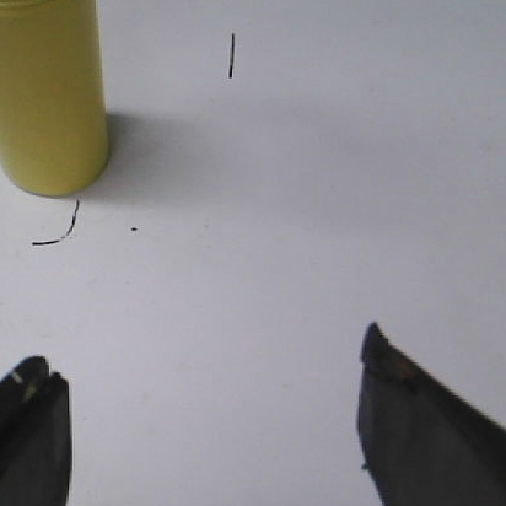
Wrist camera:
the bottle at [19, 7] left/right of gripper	Left
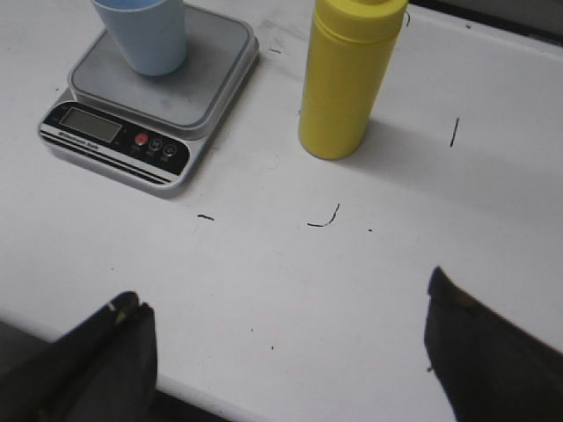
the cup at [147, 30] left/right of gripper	Left
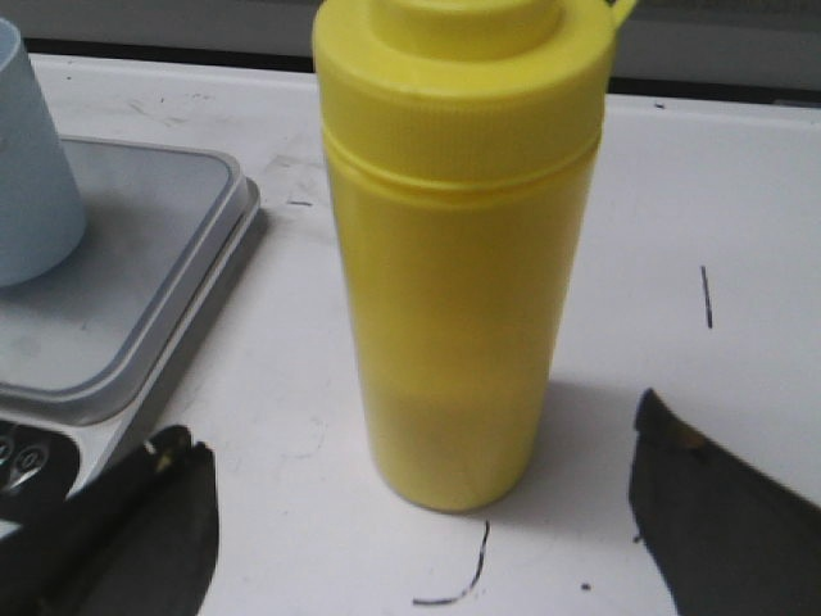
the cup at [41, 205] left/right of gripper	Left
